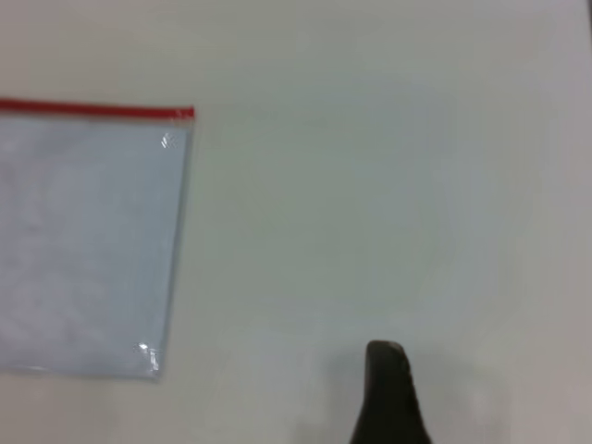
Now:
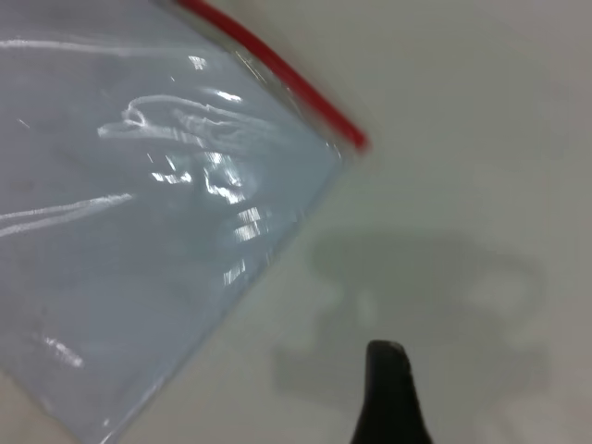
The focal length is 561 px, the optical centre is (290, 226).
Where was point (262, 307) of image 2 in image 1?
[179, 276]
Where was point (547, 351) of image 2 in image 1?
[370, 231]
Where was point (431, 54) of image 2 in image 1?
[229, 83]
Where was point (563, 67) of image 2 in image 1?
[313, 62]
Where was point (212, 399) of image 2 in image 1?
[167, 347]
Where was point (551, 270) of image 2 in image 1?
[353, 182]
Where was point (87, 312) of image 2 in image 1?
[62, 325]
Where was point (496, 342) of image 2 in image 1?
[337, 238]
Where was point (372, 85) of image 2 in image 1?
[199, 115]
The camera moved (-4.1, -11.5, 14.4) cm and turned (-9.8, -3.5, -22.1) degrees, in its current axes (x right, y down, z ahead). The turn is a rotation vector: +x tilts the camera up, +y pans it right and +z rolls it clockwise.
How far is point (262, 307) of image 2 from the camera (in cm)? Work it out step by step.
Same point in image 1: (179, 276)
Lens distortion: small
Corrected for the turn = (179, 276) rotated by (9.8, 3.5, 22.1) degrees = (221, 143)
Disparity in y = 143 - 307 = -164 px
Pixels from centre = 143 - 226 = -83 px
Depth = (focal length * move down - pixels from centre * move ahead) / disparity = (561 * (-11.5) - (-83) * 14.4) / (-164) = (-6451.5 - (-1195.2)) / (-164) = -5256.3 / (-164) = 32.1 cm
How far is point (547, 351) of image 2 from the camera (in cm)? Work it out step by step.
Same point in image 1: (370, 231)
Lens distortion: small
Corrected for the turn = (370, 231) rotated by (9.8, 3.5, 22.1) degrees = (416, 173)
Disparity in y = 173 - 351 = -178 px
Pixels from centre = 173 - 226 = -53 px
Depth = (focal length * move down - pixels from centre * move ahead) / disparity = (561 * (-11.5) - (-53) * 14.4) / (-178) = (-6451.5 - (-763.2)) / (-178) = -5688.3 / (-178) = 32.0 cm
